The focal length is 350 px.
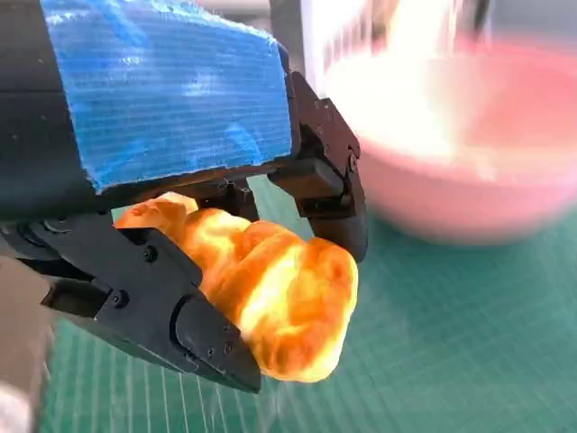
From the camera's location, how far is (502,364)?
19.0 cm

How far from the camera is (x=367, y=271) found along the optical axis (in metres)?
0.246

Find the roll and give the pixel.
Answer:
[271,298]

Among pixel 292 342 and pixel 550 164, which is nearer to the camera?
pixel 292 342

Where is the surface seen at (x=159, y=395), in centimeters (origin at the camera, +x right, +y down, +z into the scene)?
(-7.2, 9.9, 19.7)

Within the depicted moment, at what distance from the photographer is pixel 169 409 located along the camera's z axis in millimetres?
191

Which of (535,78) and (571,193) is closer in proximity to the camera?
(571,193)

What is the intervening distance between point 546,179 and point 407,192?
7.1cm

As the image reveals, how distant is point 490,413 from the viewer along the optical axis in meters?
0.174

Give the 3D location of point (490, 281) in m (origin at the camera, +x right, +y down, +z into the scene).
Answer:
(0.133, 0.041, 0.230)

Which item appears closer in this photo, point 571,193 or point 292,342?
point 292,342

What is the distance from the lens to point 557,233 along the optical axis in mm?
254

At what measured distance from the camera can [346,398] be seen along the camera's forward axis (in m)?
0.187

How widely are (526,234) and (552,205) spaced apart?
2.20 inches

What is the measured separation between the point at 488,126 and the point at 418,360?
22.8 centimetres

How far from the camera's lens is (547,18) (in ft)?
2.722

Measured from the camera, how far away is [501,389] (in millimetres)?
181

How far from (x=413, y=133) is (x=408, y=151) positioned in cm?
15.3
